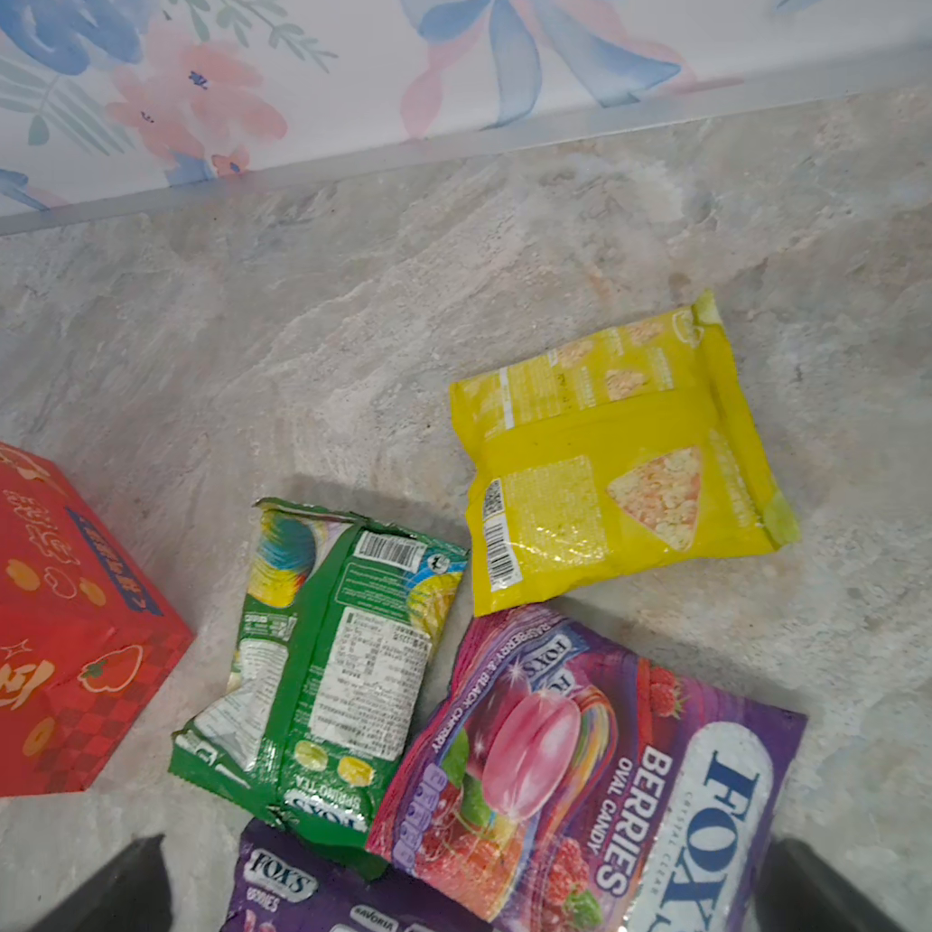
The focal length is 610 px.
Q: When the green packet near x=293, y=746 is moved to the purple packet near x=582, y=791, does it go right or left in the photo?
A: right
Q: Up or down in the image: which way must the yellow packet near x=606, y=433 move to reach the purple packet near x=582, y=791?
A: down
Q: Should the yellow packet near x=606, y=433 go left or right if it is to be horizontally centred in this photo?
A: left
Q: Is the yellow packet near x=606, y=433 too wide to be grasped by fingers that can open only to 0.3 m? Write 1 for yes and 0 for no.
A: 0
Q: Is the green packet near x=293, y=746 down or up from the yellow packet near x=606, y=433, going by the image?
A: down
